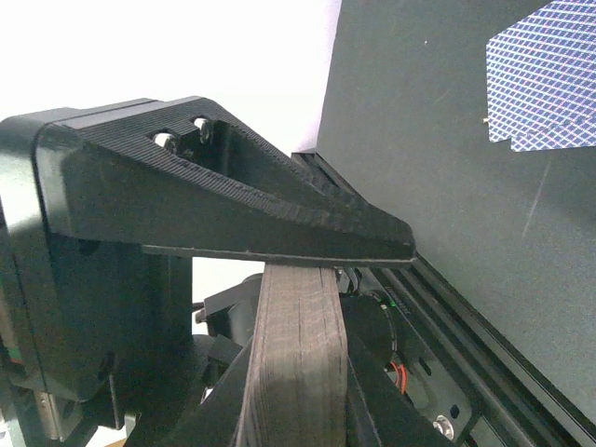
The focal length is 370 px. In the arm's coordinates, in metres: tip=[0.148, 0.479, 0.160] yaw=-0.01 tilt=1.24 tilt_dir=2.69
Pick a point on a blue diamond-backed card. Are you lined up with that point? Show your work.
Blue diamond-backed card: pixel (541, 60)
Spot straight below the gripper: right of the picture
Error right in the picture ≈ -0.048 m
Error up in the picture ≈ 0.114 m
Picture right, in the arm's axes = (cos(yaw), sin(yaw)) = (cos(-0.01), sin(-0.01)) = (1.000, -0.010)
Picture up, in the arm's axes = (-sin(yaw), cos(yaw)) = (0.010, 1.000)
Move = error right × picture right + error up × picture up = -0.048 × (1.000, -0.010) + 0.114 × (0.010, 1.000) = (-0.047, 0.114) m
Goal = tip + move = (0.148, 0.479) + (-0.047, 0.114) = (0.101, 0.593) m
Length of the move = √((-0.047)² + 0.114²) = 0.123 m
Lined up (within 0.02 m)? 0.123 ≥ 0.02, so no
